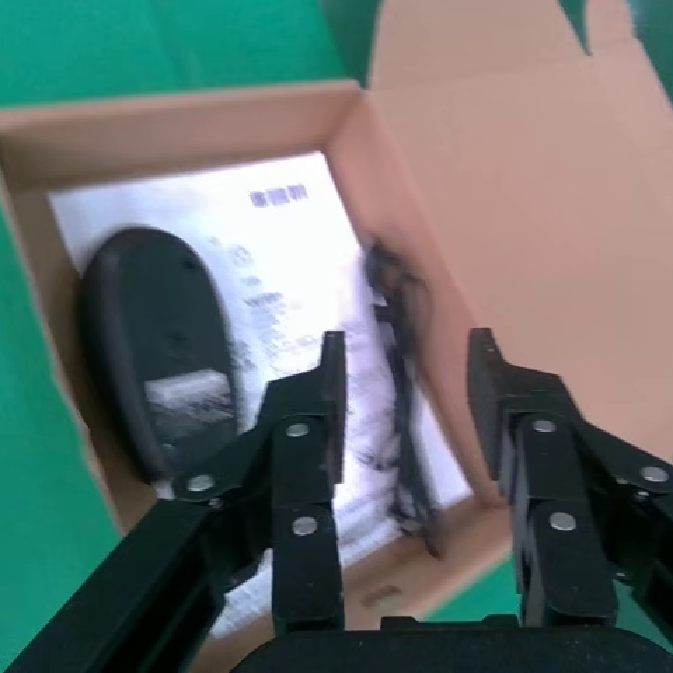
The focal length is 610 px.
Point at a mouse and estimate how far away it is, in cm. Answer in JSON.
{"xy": [159, 344], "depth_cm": 25.2}
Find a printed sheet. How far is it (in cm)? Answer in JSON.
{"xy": [267, 253], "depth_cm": 32.3}
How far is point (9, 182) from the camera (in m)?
0.264
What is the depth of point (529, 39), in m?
0.363
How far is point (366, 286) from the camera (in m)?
0.342
